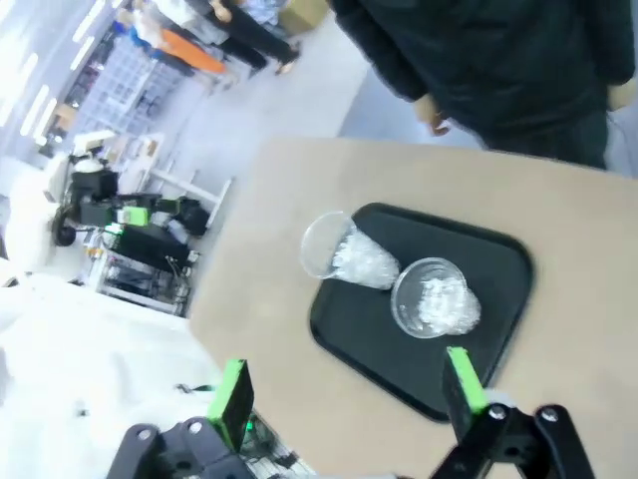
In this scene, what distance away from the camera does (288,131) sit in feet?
8.167

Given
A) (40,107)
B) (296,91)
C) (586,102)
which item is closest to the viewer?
(586,102)

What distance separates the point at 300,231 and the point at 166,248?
2314 mm

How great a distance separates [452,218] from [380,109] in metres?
1.627

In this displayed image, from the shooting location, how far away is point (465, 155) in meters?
0.527

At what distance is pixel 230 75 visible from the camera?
12.208 ft

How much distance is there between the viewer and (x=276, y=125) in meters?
2.652

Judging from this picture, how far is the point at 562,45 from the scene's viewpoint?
37.4 centimetres

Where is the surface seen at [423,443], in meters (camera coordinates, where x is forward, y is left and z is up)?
(0.428, -0.142, -0.264)

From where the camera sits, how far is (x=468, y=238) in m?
0.483

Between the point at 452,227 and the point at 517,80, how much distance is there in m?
0.257

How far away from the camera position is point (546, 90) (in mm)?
446

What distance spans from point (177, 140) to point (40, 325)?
3717 mm

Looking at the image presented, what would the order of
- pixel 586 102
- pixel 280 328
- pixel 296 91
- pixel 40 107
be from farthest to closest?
pixel 40 107 → pixel 296 91 → pixel 280 328 → pixel 586 102

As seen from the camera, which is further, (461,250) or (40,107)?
(40,107)

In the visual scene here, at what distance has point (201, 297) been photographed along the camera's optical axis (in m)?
0.929

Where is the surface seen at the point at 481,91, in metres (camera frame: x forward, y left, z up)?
(0.495, -0.261, 0.258)

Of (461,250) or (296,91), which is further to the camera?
(296,91)

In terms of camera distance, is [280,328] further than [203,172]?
No

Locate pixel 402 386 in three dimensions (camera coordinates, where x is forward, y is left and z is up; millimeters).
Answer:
(478, -118, -194)

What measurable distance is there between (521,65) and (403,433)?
1.853ft

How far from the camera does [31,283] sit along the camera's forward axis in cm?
126.9

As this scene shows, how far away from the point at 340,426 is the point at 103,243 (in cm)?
269.5
